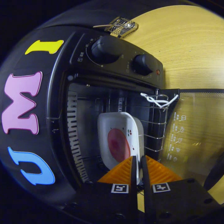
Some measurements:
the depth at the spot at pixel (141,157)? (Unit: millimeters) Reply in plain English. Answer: Measured from the camera, the spot at pixel (141,157) is 129 millimeters away.
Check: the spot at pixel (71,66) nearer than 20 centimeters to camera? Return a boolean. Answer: true
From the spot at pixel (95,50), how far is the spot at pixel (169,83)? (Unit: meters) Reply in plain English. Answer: The spot at pixel (95,50) and the spot at pixel (169,83) are 0.164 meters apart.
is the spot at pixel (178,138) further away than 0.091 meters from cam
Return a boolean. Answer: true
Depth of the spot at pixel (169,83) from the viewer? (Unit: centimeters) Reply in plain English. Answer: The range from the camera to the spot at pixel (169,83) is 18.1 centimeters.
